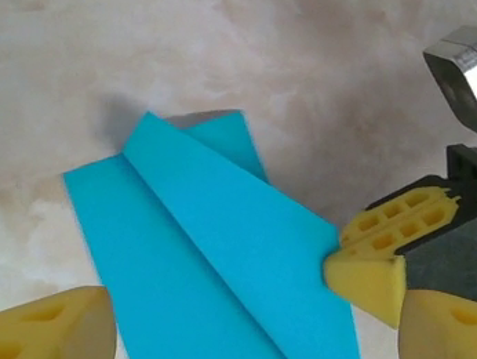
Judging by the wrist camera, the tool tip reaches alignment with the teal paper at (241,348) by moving down.
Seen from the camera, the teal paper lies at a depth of 23.1 cm.
